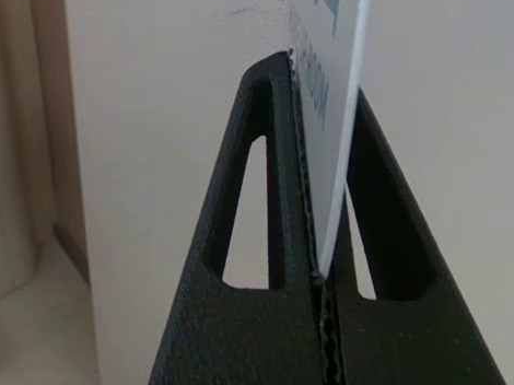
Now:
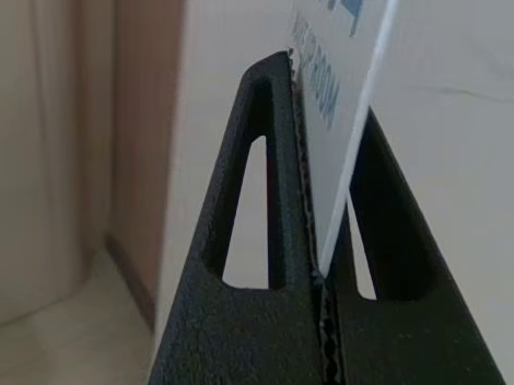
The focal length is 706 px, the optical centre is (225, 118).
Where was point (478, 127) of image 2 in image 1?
[243, 33]
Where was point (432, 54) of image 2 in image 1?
out of view
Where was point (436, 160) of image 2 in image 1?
[228, 65]
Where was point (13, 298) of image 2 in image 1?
out of view
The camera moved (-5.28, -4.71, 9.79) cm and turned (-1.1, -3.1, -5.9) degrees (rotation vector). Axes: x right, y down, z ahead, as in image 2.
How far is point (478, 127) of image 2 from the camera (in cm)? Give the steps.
In image 1: (243, 33)
Lens distortion: small
With the camera's turn undone = (243, 33) rotated by (1.1, 3.1, 5.9) degrees = (291, 23)
Disparity in x = 291 - 478 = -187 px
Pixels from centre = 291 - 225 = 66 px
Depth = (focal length × move right - pixels from centre × move ahead) / disparity = (706 × (-5.28) - 66 × 9.79) / (-187) = (-3727.68 - 646.14) / (-187) = -4373.82 / (-187) = 23.4 cm
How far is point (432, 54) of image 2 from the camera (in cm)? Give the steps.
In image 1: out of view, so can't triangulate
Depth by eye ≈ 23.6 cm
